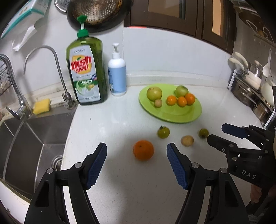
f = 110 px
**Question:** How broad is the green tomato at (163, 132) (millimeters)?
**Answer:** about 28 millimeters

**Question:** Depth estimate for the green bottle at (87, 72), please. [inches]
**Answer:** about 10.0 inches

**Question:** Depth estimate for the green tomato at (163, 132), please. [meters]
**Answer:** about 0.232 meters

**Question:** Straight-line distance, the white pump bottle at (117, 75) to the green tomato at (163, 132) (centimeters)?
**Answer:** about 22.2 centimeters

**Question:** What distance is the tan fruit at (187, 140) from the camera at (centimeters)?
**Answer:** about 21.9 centimeters

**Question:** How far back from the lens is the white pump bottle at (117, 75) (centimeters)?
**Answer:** about 31.7 centimeters

